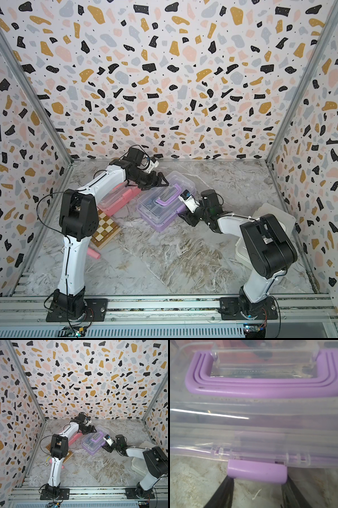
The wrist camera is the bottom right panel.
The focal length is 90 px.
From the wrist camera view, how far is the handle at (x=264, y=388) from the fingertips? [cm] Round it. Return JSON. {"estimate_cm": 8}
